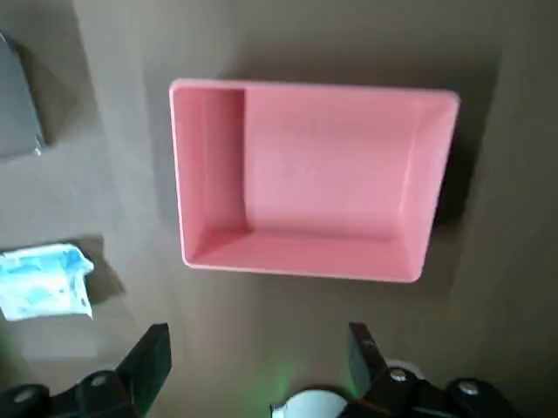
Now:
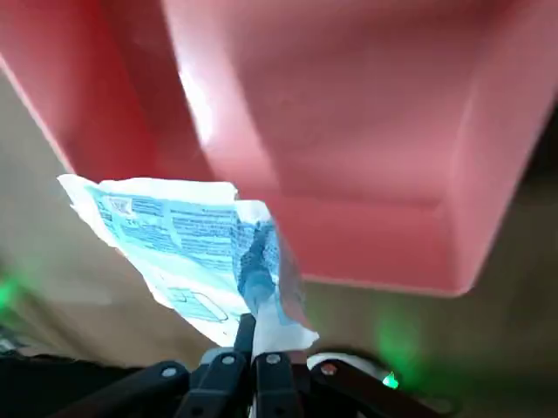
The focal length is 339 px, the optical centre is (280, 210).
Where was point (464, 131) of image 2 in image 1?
[404, 193]
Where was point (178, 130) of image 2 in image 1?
[230, 180]
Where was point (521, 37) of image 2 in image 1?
[429, 143]
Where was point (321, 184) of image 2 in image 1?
[319, 224]
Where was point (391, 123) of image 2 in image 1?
[366, 185]
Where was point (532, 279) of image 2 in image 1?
[449, 298]
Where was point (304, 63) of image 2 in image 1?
[321, 147]
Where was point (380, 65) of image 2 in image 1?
[362, 153]
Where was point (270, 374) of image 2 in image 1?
on the gripper
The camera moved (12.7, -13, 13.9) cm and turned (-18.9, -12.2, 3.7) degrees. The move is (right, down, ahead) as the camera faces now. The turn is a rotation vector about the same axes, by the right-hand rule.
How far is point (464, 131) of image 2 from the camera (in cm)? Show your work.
In image 1: (404, 193)
Lens distortion: small
With the camera's turn undone = (404, 193) rotated by (18.9, 12.2, -3.7) degrees = (505, 52)
Disparity in y = 52 - 131 = -79 px
Pixels from centre = 52 - 210 = -158 px
Depth = (focal length × move down - pixels from centre × move ahead) / disparity = (339 × (-13) - (-158) × 13.9) / (-79) = (-4407 - (-2196.2)) / (-79) = -2210.8 / (-79) = 28.0 cm
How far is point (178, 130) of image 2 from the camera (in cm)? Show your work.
In image 1: (230, 180)
Lens distortion: small
With the camera's turn undone = (230, 180) rotated by (18.9, 12.2, -3.7) degrees = (296, 61)
Disparity in x = 296 - 178 = 118 px
Pixels from centre = 296 - 280 = 16 px
Depth = (focal length × move right - pixels from centre × move ahead) / disparity = (339 × 12.7 - 16 × 13.9) / 118 = (4305.3 - 222.4) / 118 = 4082.9 / 118 = 34.6 cm
